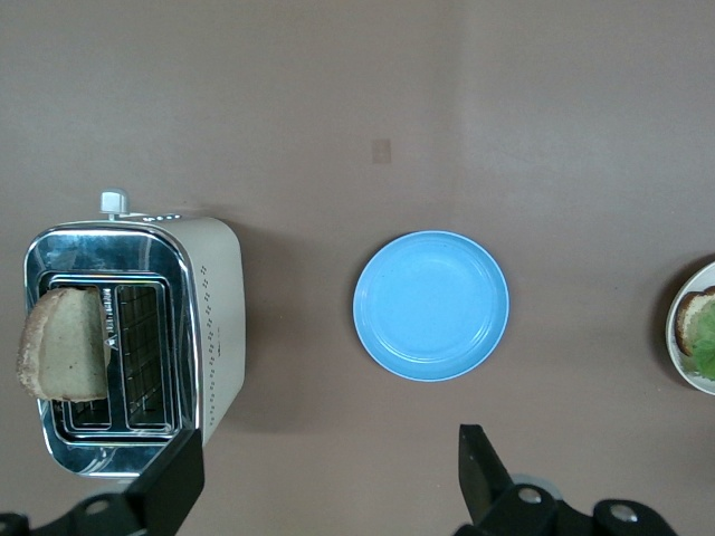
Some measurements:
distance camera pixel 673,76
No need to be exact. 0.52 m
distance camera pixel 231,42
No need to be exact. 0.51 m
distance camera pixel 428,195
No need to be exact. 0.55 m
distance camera pixel 179,317
No need to be exact. 0.39 m
distance camera pixel 95,87
No need to be exact. 0.52 m
distance camera pixel 541,354
No need to be exact. 0.59 m
What depth would a depth sensor at the camera report for pixel 30,193? No need to be exact. 0.54 m
